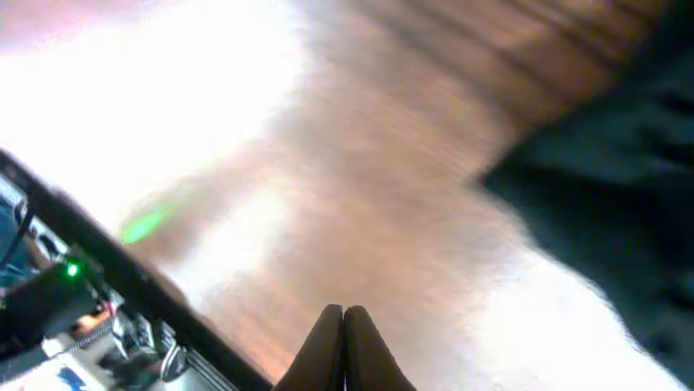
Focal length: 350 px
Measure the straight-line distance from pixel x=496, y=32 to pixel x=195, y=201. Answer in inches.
About 7.8 inches apart.

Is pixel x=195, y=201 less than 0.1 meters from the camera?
No.

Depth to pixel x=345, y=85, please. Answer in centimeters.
About 12.7 centimeters from the camera.

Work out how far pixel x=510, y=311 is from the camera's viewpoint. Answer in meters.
0.137 meters, roughly.

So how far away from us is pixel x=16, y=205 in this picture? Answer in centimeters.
About 38.8 centimeters.

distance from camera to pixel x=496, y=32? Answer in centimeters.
Approximately 9.5 centimeters.

